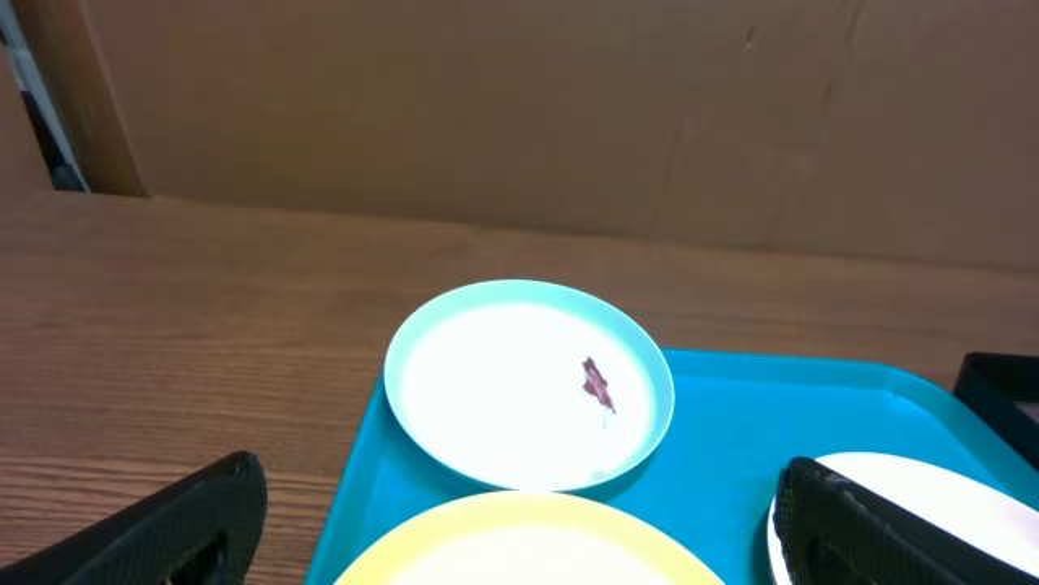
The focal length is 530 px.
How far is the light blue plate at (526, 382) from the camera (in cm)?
34.0
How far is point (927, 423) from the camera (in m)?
0.375
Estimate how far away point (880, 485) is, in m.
0.302
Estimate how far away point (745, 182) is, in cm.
58.8
